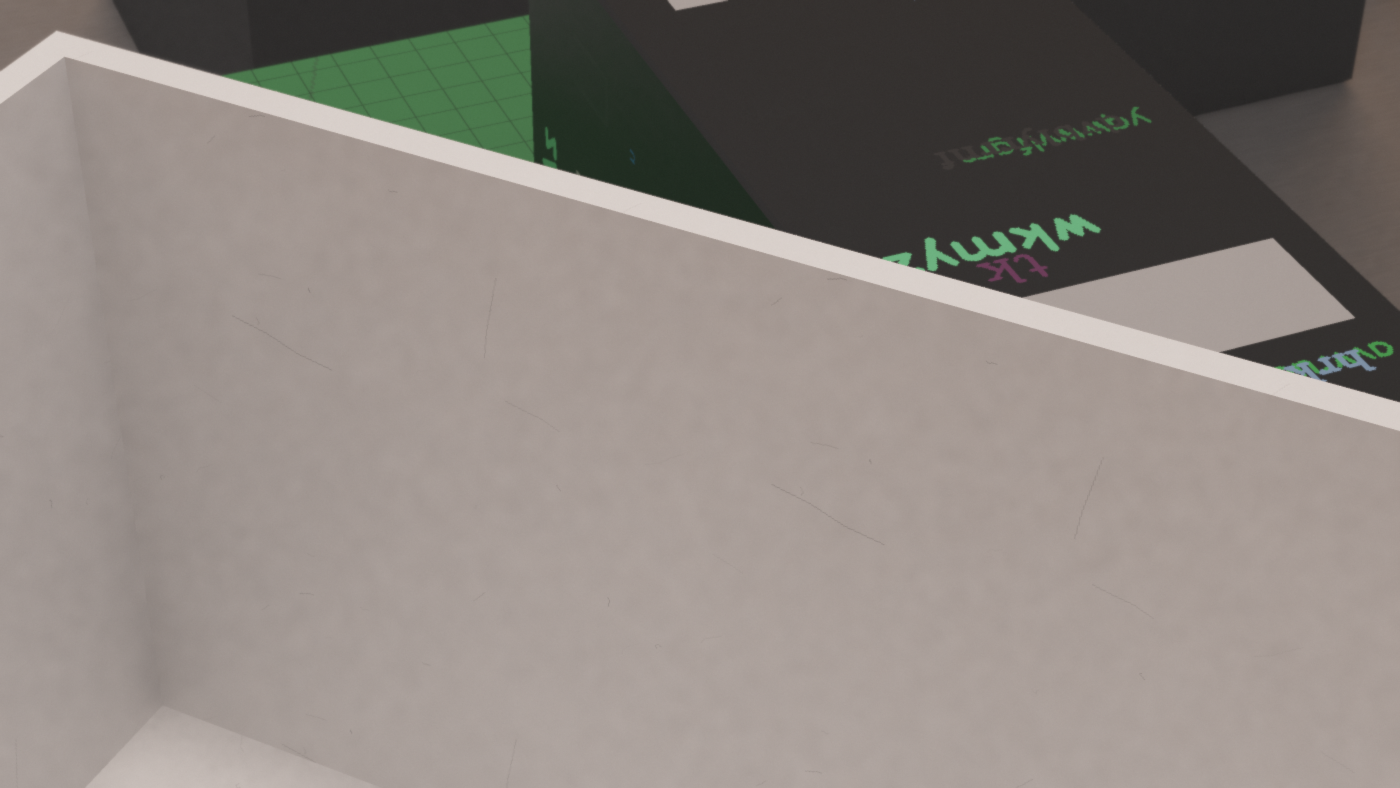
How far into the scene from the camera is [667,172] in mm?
458

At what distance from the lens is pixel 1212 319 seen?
397 mm

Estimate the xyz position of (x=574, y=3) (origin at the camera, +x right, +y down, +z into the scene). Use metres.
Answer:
(-0.022, -0.070, 0.486)

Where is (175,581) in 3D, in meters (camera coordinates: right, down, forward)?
(-0.079, 0.028, 0.408)

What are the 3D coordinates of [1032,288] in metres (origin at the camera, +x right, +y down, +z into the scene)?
(0.049, -0.016, 0.402)

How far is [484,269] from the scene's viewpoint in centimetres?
34.4

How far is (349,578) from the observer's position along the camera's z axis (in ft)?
1.28

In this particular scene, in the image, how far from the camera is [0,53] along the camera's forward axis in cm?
196.6

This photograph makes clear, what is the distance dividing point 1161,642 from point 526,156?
26.7 centimetres

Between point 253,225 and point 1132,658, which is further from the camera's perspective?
point 253,225

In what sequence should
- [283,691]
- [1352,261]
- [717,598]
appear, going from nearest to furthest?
[717,598]
[283,691]
[1352,261]

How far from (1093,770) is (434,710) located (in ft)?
0.34

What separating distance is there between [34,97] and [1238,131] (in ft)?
5.30

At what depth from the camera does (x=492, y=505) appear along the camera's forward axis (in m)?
0.37

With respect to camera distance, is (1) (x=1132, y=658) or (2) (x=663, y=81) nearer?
(1) (x=1132, y=658)

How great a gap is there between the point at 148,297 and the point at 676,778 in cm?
9.9

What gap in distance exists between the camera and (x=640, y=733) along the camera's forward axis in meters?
0.38

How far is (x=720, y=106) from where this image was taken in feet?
1.45

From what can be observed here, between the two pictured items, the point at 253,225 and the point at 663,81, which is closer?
the point at 253,225

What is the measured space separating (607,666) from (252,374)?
6.3 centimetres

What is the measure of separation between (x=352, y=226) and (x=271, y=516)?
0.06 m

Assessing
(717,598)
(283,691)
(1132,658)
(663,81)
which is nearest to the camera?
(1132,658)

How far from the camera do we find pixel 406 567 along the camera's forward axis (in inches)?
15.06
